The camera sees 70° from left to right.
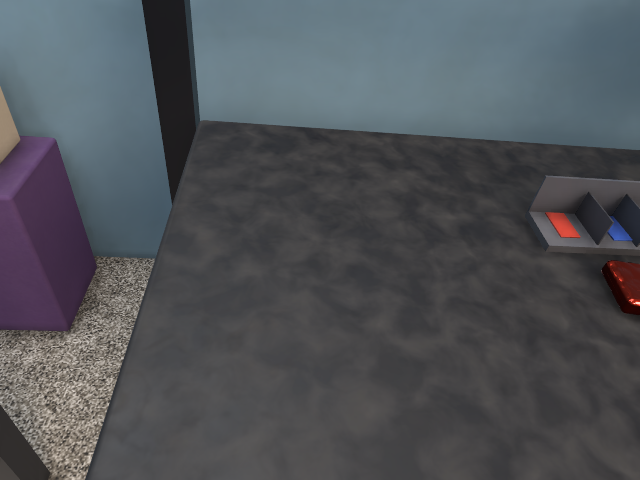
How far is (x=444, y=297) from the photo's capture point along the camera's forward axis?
56.4 centimetres

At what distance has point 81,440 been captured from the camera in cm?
108.8

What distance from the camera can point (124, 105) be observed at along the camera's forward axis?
1.178 m

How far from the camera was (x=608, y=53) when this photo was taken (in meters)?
1.140

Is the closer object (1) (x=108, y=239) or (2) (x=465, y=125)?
(2) (x=465, y=125)

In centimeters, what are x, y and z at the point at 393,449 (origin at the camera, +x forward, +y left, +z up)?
(41.8, -6.7, -19.1)

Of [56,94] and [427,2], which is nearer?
[427,2]

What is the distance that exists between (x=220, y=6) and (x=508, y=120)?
798 millimetres

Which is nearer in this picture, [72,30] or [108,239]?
[72,30]

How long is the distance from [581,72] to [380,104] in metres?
0.515

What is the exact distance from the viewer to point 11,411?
112.2 cm

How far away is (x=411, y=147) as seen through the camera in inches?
32.65

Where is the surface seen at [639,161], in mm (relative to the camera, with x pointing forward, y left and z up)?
(876, -611, 150)

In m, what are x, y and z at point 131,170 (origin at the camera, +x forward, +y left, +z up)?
(1.310, 0.539, 0.199)

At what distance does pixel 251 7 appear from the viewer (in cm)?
103.5

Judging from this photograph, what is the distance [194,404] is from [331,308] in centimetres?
18.3

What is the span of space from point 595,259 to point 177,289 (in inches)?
22.31

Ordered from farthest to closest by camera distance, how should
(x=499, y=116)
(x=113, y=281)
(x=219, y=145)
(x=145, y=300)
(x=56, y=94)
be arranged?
(x=113, y=281)
(x=499, y=116)
(x=56, y=94)
(x=219, y=145)
(x=145, y=300)

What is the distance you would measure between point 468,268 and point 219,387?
1.154 feet

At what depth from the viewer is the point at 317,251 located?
0.602 metres

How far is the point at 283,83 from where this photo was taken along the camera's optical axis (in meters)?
1.157

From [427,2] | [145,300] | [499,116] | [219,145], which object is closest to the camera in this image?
[145,300]

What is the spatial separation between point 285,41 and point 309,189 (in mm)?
555
